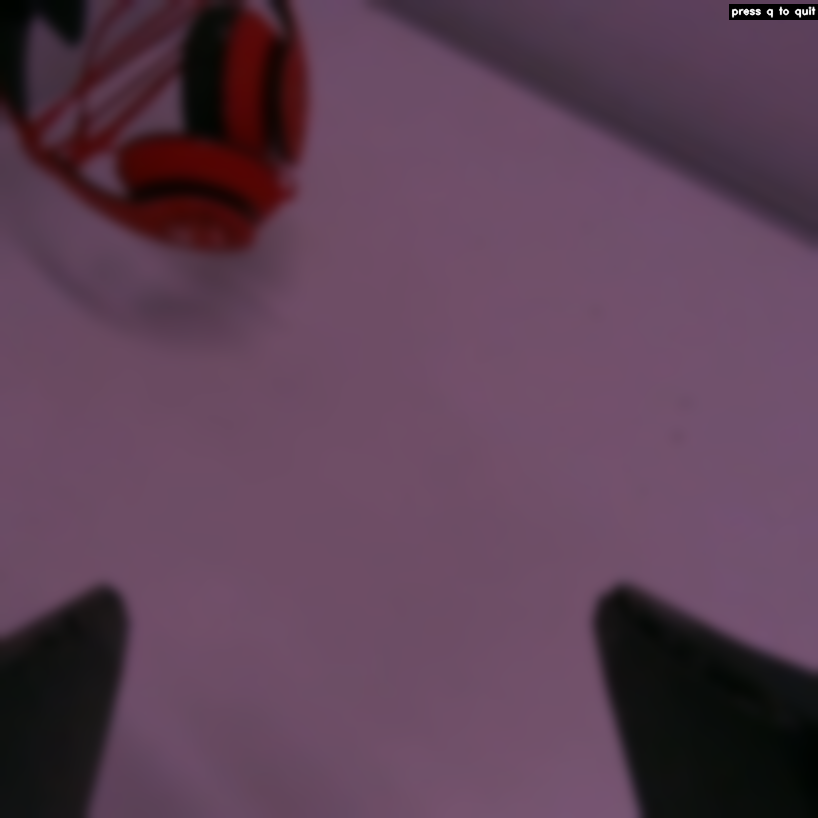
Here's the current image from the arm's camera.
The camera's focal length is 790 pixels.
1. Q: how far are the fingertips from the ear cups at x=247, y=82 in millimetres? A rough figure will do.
338 mm
